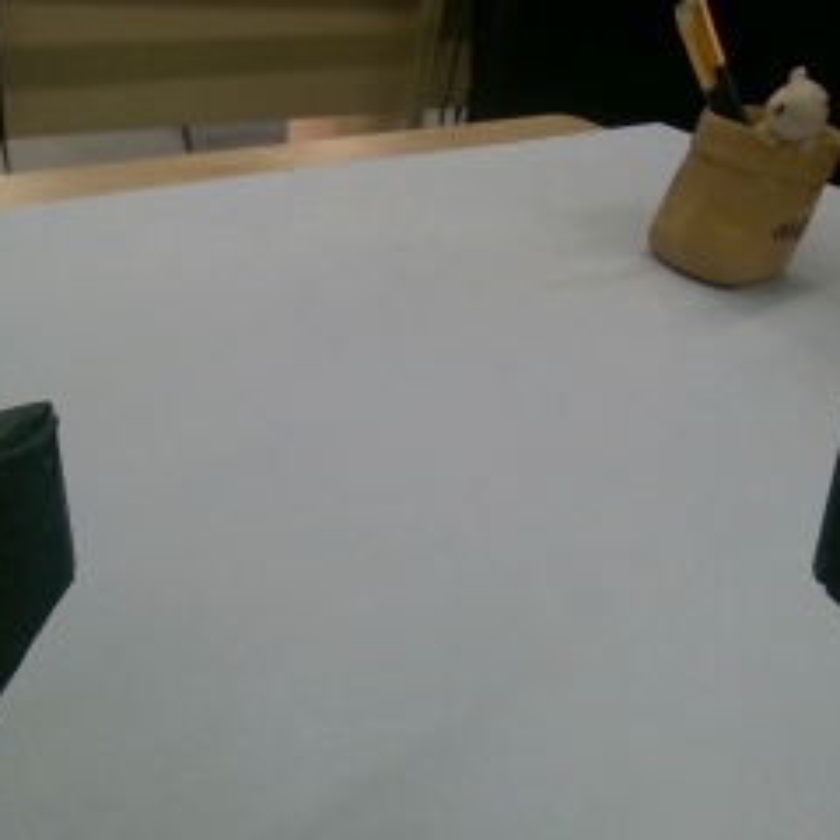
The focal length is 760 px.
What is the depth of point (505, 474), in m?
0.255
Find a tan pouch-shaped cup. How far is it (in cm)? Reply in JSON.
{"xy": [736, 208], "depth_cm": 38.0}
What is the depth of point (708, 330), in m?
0.360
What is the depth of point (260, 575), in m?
0.206
